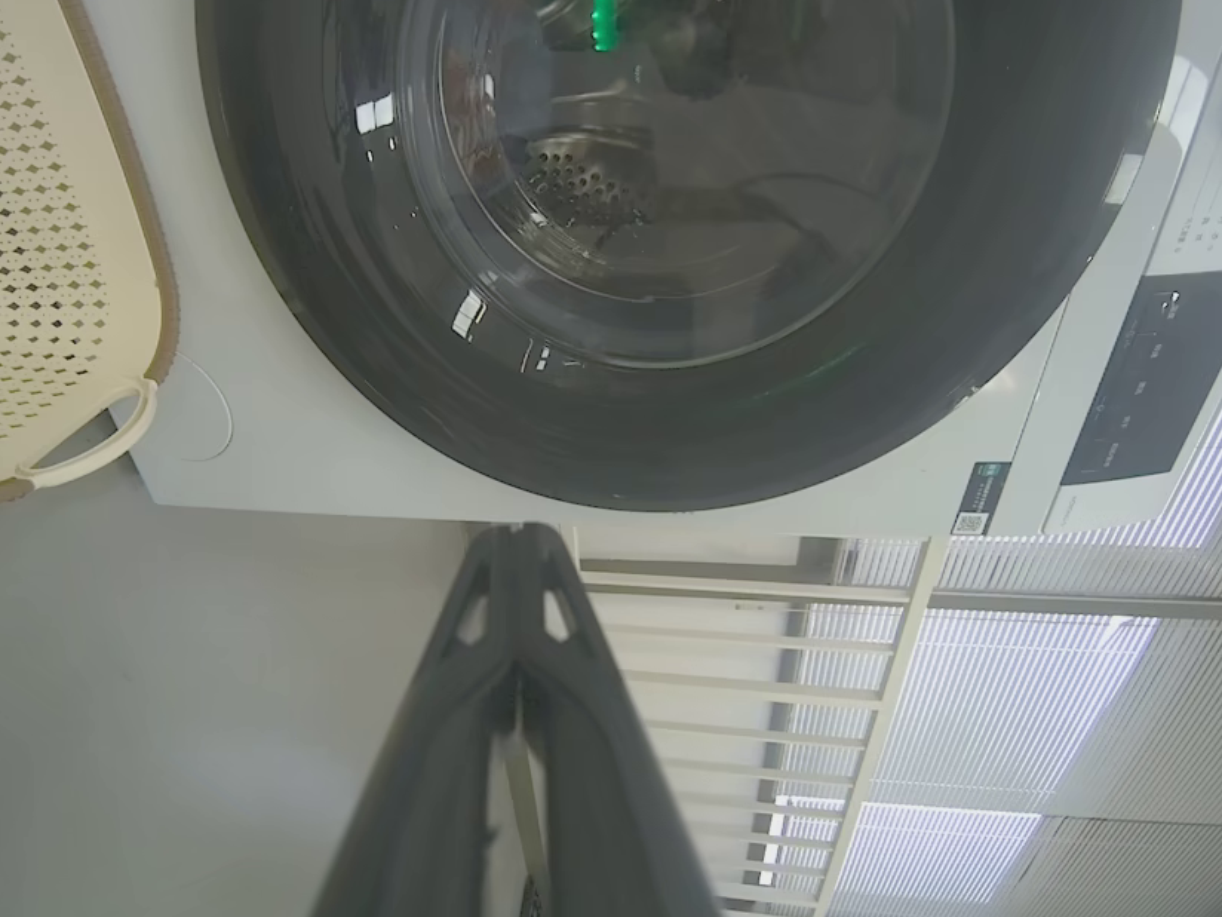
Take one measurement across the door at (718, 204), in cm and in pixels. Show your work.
True size ≈ 43.5 cm
Edge pixels: (235, 204), (1101, 204)
Apparent size = 1101 - 235 = 866 px
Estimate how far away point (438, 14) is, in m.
0.387
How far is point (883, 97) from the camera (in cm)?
36.4
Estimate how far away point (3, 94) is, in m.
0.403
